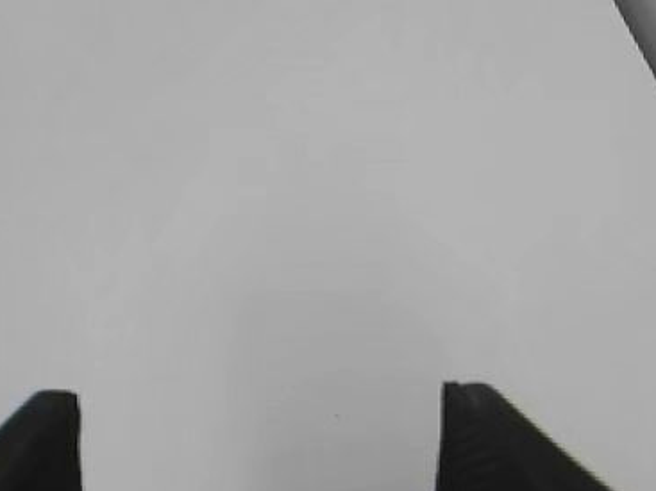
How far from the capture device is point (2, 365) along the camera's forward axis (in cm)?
37.6

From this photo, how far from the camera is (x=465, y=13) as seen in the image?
0.531 m

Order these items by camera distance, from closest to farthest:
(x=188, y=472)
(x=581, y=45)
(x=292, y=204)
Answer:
1. (x=188, y=472)
2. (x=292, y=204)
3. (x=581, y=45)

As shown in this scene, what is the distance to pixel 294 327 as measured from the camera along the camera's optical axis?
39.6cm

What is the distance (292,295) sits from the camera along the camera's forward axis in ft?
1.332

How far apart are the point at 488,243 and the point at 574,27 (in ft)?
0.565

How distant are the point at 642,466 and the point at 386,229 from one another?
154mm

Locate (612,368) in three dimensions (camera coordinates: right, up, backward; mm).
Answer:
(123, -54, -392)

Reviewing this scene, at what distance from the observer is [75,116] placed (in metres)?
0.468

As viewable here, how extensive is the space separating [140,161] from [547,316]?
0.216 meters

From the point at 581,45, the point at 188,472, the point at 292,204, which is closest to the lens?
the point at 188,472

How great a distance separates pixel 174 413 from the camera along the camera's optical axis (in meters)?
0.367

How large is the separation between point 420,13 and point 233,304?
231 mm

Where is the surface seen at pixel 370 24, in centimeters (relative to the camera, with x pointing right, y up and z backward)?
(2.5, 13.0, -52.3)

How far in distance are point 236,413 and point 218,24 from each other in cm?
25.2

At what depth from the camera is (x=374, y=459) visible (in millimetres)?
360

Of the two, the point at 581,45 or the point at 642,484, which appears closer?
the point at 642,484

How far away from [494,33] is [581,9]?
0.058 m

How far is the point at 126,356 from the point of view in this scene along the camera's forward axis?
0.382 metres

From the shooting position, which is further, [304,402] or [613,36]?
[613,36]

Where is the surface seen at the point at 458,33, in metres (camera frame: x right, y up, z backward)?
(0.075, 0.124, -0.521)

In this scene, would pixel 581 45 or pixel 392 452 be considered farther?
pixel 581 45

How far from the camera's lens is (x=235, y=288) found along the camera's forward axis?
40.7 cm
